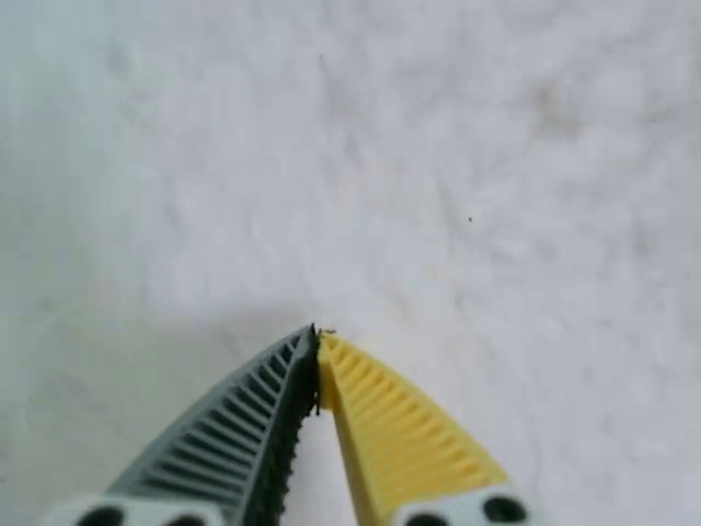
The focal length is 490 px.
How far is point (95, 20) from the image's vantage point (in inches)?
6.34

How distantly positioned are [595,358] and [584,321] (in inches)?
0.42

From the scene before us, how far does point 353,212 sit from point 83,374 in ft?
0.299

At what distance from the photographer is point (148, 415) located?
141mm

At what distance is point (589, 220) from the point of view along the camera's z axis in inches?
5.69

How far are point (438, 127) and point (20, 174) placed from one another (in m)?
0.130

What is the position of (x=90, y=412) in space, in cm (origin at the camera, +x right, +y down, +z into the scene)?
(-7.5, 4.3, 14.2)

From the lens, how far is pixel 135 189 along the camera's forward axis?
152 mm

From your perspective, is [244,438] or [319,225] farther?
[319,225]

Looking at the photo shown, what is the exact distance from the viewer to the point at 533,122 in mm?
149

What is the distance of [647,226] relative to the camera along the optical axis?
0.144 metres

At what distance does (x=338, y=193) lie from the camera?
0.488 ft

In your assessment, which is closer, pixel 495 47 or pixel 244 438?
pixel 244 438

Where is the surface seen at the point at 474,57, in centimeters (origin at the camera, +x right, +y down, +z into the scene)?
(3.8, -6.3, 15.3)

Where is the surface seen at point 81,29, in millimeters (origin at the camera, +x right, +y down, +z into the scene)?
(-88, -76, 161)

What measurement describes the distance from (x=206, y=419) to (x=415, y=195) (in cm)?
8.7

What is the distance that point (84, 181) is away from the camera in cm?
15.3

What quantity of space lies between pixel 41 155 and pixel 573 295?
0.546 ft

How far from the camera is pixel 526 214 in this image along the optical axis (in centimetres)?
14.6

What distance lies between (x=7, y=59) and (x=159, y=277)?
0.298 feet
